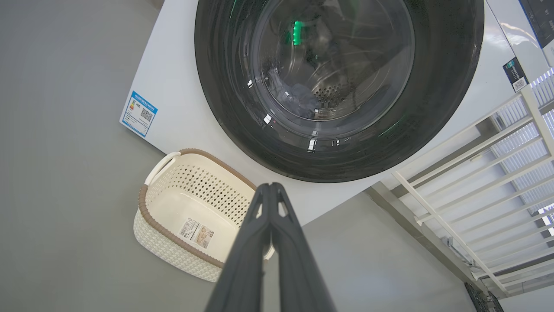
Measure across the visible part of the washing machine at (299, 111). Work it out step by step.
Physical span: about 79.5 cm
Opposite edges: (122, 111), (489, 111)
Span in pixels = 489 - 122 = 367 px
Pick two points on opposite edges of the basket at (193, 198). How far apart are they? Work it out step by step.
Physical span: about 23.8 cm
Opposite edges: (167, 262), (212, 156)
Span in pixels = sqrt((212 - 167)^2 + (262 - 156)^2) = 115 px
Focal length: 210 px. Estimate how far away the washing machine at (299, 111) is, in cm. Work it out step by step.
Depth = focal length * physical span / span in pixels = 210 * 79.5 / 367 = 45.5 cm
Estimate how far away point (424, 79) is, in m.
0.350
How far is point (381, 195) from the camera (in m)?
1.488
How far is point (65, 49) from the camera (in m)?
0.575
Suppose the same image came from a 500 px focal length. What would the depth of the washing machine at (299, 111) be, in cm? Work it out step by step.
Depth = focal length * physical span / span in pixels = 500 * 79.5 / 367 = 108.3 cm
